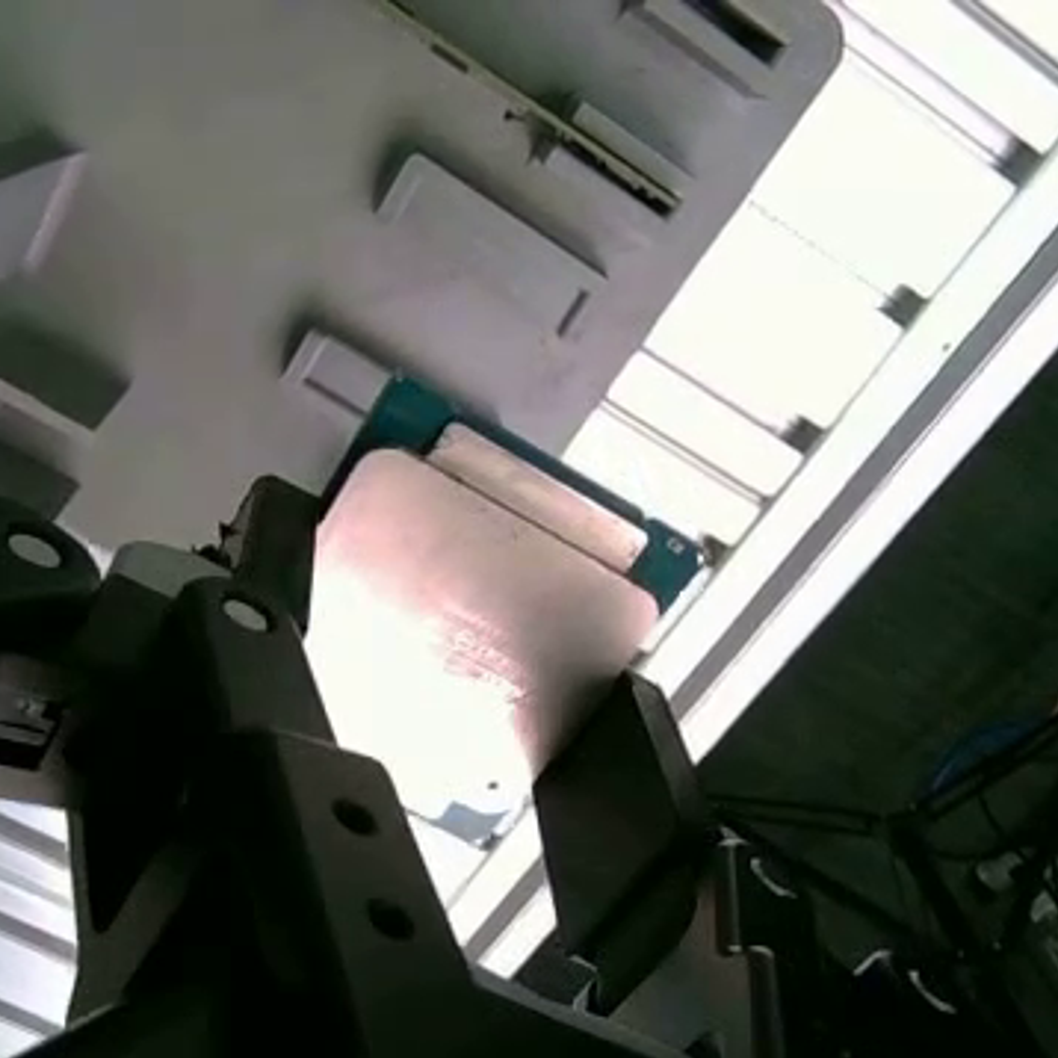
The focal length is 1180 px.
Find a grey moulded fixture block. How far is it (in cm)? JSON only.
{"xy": [495, 249], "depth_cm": 27.7}
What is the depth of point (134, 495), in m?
0.33
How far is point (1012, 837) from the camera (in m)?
1.34
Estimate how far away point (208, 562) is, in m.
0.13
